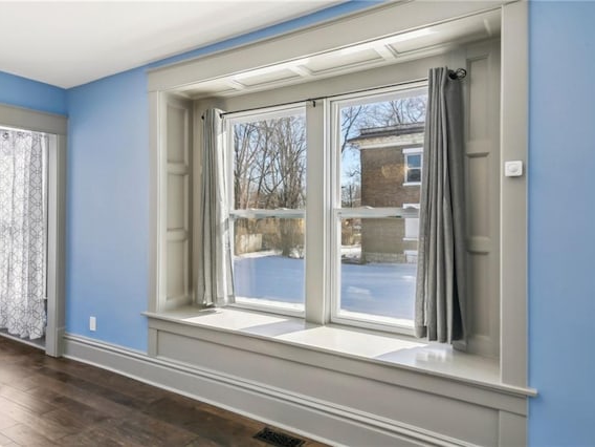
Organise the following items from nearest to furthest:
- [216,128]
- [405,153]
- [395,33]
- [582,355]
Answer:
1. [582,355]
2. [395,33]
3. [405,153]
4. [216,128]

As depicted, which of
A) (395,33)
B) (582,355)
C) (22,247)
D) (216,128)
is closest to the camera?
(582,355)

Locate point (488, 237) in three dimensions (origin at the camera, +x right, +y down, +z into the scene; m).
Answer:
(1.07, 0.08, 2.25)

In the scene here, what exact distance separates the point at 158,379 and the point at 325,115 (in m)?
2.40

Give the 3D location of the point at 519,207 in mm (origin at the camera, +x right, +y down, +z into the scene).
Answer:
(1025, -75, 1869)

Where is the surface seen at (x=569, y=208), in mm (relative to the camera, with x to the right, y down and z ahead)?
(1194, -67, 1783)

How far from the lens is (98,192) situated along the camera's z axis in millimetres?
3524

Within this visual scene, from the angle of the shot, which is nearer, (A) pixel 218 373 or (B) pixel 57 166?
(A) pixel 218 373

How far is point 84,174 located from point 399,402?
328 centimetres

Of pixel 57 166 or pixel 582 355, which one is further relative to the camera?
pixel 57 166

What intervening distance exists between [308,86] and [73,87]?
240 centimetres

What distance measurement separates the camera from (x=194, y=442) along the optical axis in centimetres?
231

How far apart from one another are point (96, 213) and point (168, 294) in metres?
1.05

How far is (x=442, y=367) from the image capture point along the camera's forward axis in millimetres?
2083

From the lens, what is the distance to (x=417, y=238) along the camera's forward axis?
256 centimetres

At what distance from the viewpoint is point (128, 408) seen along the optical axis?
2.70m

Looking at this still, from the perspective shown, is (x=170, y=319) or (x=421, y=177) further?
(x=170, y=319)

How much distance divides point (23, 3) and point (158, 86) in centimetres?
102

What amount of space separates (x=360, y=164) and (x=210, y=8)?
1364mm

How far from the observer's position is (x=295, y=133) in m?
3.03

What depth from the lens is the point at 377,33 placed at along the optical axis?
7.16ft

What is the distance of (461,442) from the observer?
2021 millimetres

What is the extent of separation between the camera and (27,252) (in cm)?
411
